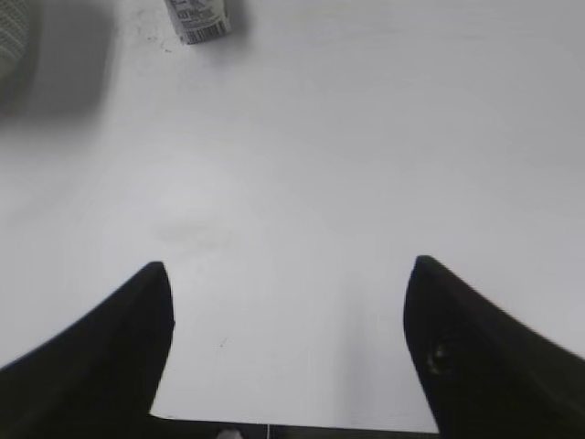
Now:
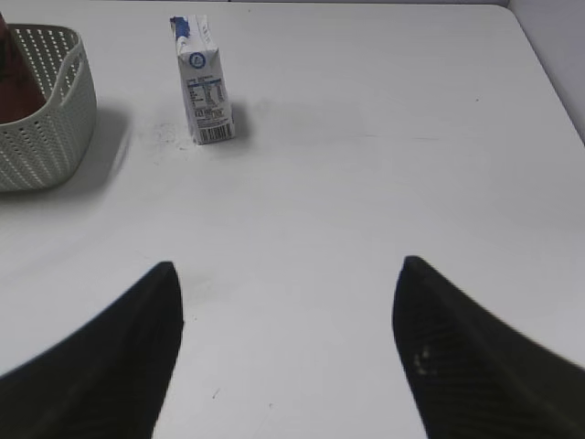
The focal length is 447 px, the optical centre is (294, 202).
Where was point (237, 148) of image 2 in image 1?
[232, 51]
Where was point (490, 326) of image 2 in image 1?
on the gripper
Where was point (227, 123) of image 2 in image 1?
[219, 21]
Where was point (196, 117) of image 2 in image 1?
[180, 19]
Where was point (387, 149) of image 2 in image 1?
[408, 55]
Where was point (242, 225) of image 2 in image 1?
[241, 159]
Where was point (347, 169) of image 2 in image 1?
[360, 85]
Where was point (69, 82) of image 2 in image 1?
out of view
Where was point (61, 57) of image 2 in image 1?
out of view
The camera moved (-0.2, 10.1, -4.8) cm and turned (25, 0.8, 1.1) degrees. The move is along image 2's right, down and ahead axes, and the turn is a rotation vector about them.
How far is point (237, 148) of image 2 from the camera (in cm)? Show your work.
Match in image 1: (232, 51)
Lens distortion: small
With the camera's turn undone = (232, 51) rotated by (-25, -0.8, -1.1) degrees = (228, 253)
Shift in y = 253 - 148 = 105 px
Pixels from centre = 253 - 202 = 51 px
Depth = (focal length · move down - pixels from centre · move ahead) / shift = (447 · 10.1 - 51 · (-4.8)) / 105 = (4514.7 - (-244.8)) / 105 = 4759.5 / 105 = 45.3 cm
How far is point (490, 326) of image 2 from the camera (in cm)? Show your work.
Match in image 1: it moves with the camera, so can't triangulate
Depth ≈ 8.5 cm
